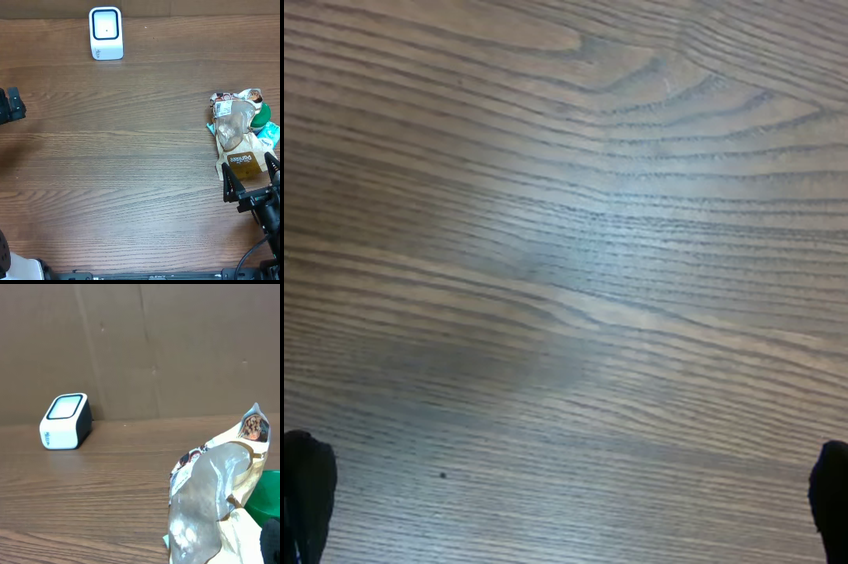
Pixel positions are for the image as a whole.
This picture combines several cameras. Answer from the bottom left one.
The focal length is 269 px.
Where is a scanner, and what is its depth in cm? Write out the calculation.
Pixel: (67, 421)
Edge pixels: (40, 421), (92, 421)
Size in the image = 92 − 40 = 52 px
Physical size ≈ 11.4 cm
Distance from the camera = focal length × physical size ÷ size in the image = 269 × 11.4 ÷ 52 = 59.0 cm
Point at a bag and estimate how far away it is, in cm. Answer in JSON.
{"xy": [216, 506], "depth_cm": 19.9}
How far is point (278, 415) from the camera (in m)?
0.548
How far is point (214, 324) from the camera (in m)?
0.521
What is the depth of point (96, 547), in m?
0.323
